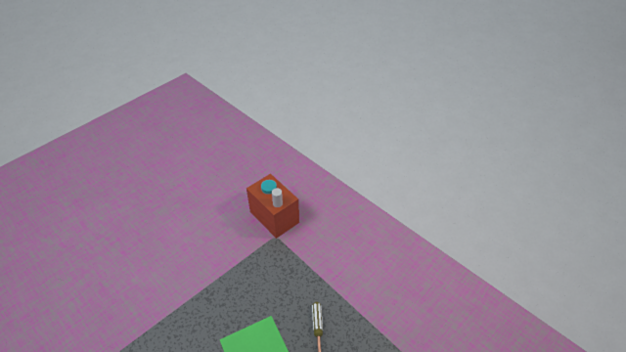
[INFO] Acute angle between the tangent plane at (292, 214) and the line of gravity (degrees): 0
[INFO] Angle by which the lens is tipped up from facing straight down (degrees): 43
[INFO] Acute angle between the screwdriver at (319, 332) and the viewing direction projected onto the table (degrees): 3
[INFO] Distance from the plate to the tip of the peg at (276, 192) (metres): 0.031
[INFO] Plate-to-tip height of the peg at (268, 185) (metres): 0.008
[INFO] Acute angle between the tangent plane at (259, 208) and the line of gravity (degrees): 1
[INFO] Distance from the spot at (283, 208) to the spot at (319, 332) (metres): 0.218
